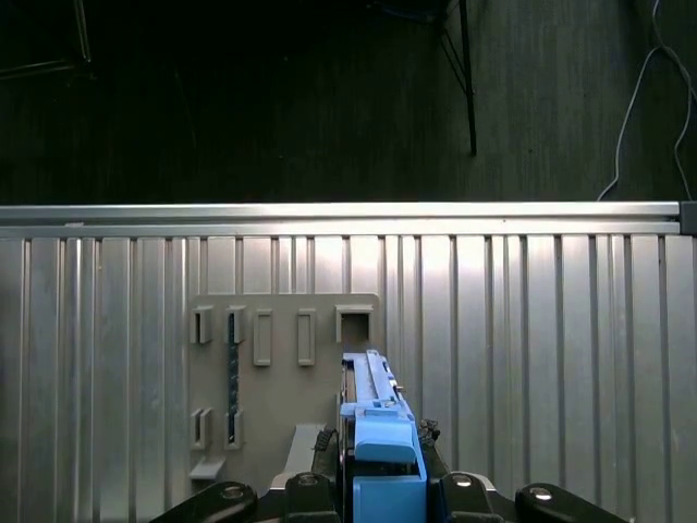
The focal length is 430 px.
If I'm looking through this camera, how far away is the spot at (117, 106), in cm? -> Looks like 132.9 cm.
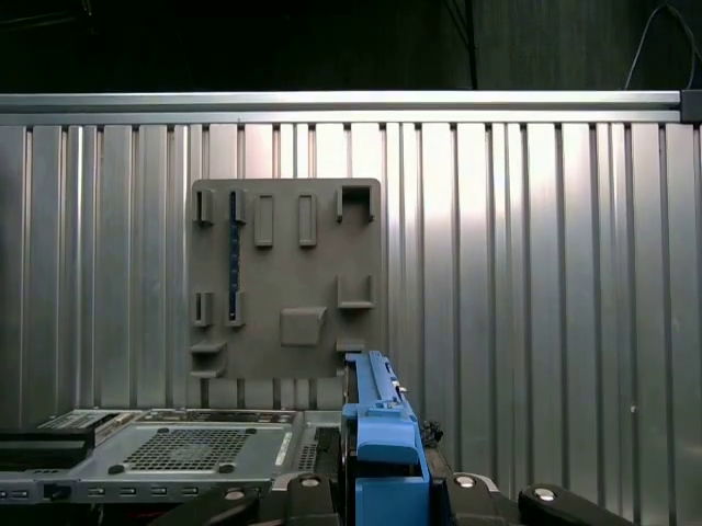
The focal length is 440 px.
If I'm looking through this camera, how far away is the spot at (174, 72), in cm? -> Looks like 132.9 cm.
